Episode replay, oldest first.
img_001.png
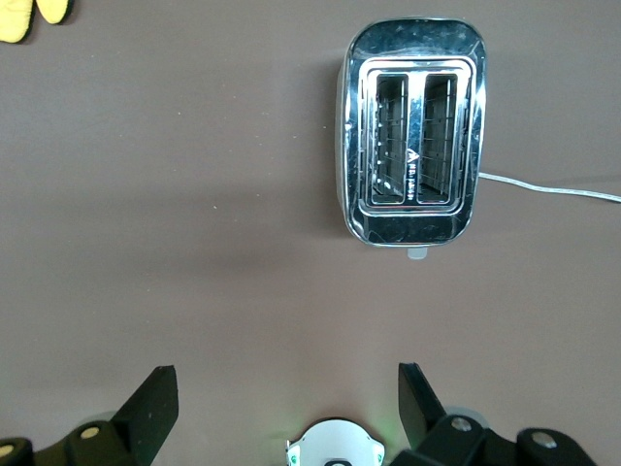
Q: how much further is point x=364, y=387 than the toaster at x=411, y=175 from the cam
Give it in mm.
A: 283 millimetres
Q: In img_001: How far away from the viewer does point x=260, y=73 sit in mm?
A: 562 millimetres
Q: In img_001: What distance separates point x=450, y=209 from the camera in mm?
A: 438 millimetres
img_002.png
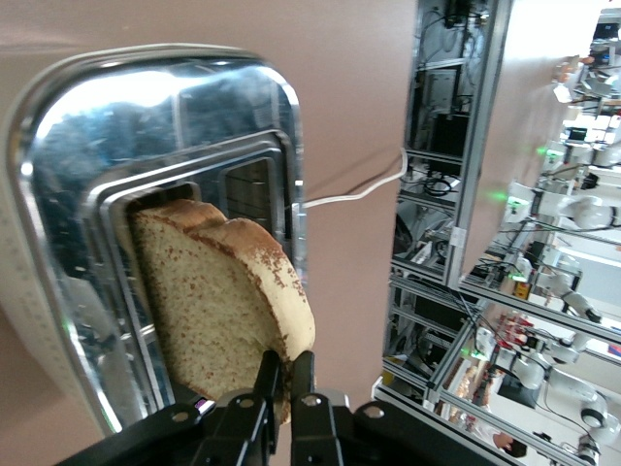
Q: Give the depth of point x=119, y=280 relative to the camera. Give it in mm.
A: 161 millimetres
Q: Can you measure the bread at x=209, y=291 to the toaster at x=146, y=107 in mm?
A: 79 millimetres
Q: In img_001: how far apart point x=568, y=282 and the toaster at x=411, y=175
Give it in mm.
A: 430 millimetres
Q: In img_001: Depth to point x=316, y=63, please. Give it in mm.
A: 558 millimetres
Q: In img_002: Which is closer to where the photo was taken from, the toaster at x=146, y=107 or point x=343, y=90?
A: The toaster at x=146, y=107
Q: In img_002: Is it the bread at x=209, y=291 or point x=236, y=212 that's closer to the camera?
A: The bread at x=209, y=291
